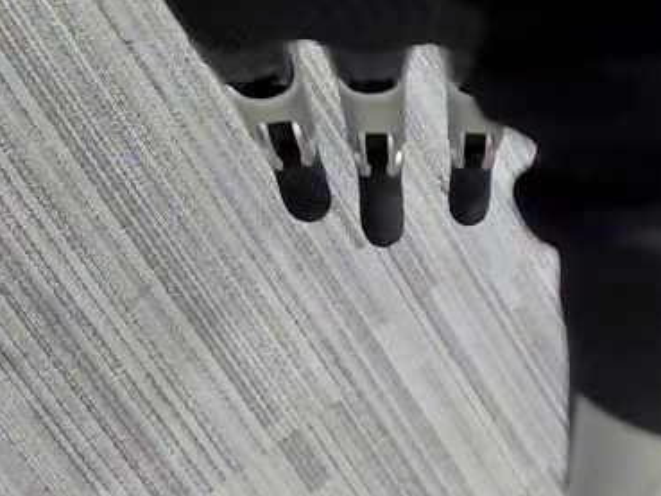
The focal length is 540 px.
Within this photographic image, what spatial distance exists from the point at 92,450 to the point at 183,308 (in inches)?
6.09

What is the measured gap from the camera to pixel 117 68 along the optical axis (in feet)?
2.139

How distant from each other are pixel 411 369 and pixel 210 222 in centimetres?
30.4

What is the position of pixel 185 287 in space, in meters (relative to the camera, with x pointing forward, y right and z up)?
(0.615, -0.148, -0.044)

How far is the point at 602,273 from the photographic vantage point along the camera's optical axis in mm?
55

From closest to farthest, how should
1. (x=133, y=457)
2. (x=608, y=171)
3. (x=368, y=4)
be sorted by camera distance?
(x=608, y=171) < (x=368, y=4) < (x=133, y=457)

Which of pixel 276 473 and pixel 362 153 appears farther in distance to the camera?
pixel 276 473

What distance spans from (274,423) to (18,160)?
1.160ft

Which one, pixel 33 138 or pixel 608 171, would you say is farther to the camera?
pixel 33 138

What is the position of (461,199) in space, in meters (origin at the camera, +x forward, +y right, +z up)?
(0.163, 0.040, 0.015)

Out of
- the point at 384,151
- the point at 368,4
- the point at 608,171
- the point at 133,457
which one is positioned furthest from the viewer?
the point at 133,457

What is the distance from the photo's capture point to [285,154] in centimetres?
15.0

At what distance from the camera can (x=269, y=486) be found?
1.937 ft

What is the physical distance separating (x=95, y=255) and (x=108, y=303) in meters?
0.049

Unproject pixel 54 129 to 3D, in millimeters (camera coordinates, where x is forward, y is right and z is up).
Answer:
(609, -260, 111)

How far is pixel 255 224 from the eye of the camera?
2.185ft

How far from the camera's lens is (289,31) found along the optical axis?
9.0 cm

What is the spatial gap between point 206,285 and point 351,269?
178 mm

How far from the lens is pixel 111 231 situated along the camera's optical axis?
603mm

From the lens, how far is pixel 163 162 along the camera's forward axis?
2.112ft

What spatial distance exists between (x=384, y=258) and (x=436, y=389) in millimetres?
191

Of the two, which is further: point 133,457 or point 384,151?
point 133,457

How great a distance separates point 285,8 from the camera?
3.31 inches
